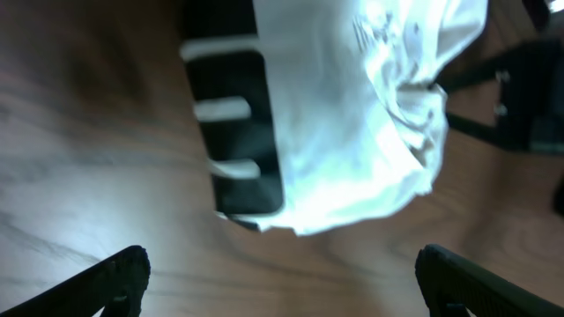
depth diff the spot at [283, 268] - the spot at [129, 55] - 86 mm
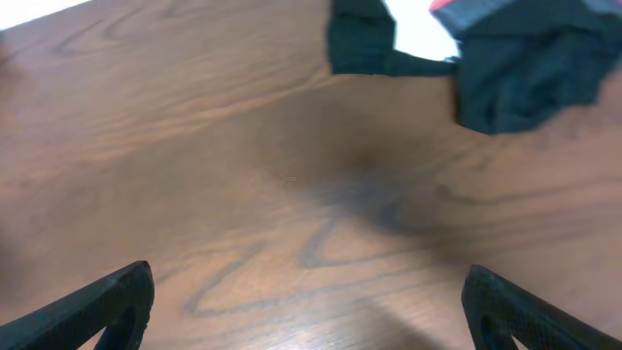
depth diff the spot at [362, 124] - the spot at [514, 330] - 327 mm
